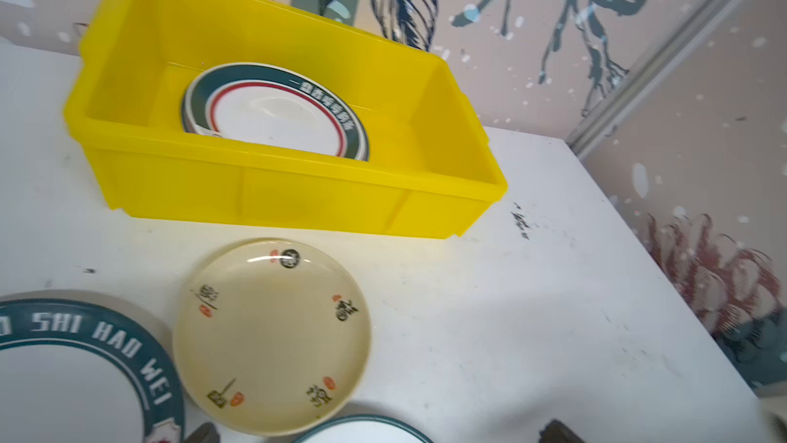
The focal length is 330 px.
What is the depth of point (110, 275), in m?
0.253
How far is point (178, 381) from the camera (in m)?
0.216
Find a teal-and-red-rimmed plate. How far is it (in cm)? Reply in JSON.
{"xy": [250, 102], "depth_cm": 38.1}
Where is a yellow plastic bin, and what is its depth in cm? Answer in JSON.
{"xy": [175, 25], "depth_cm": 35.8}
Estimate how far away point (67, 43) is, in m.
0.362
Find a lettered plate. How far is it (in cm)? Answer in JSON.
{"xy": [48, 399], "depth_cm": 19.9}
